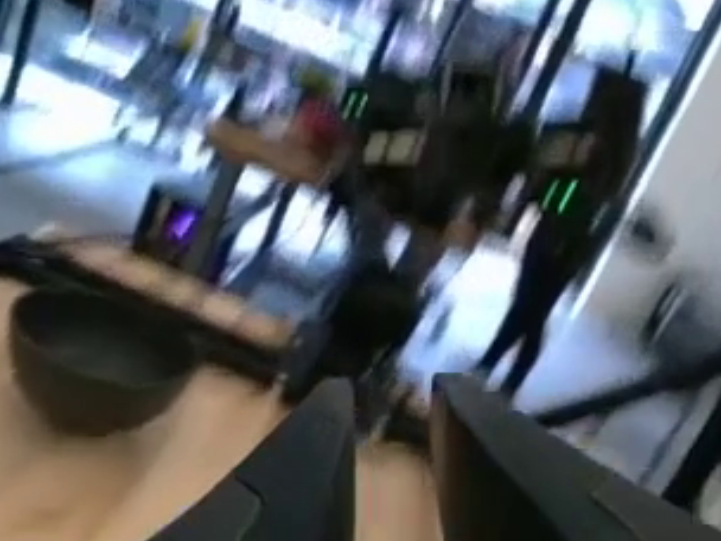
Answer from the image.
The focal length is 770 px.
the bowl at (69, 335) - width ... 14.0cm.
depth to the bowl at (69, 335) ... 64.3cm.
